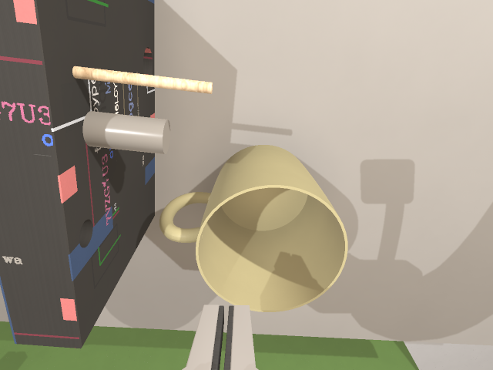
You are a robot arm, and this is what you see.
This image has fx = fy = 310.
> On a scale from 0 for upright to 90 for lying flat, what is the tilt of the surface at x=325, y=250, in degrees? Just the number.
2
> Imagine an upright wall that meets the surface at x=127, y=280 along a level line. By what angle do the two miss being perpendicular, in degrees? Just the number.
0
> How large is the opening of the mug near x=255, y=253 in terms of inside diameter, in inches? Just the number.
3.7
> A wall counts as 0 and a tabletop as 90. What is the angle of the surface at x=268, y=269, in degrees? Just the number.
2
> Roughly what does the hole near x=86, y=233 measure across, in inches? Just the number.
0.6
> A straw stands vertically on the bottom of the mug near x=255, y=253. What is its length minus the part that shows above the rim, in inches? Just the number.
3.9
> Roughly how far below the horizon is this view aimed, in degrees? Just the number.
67
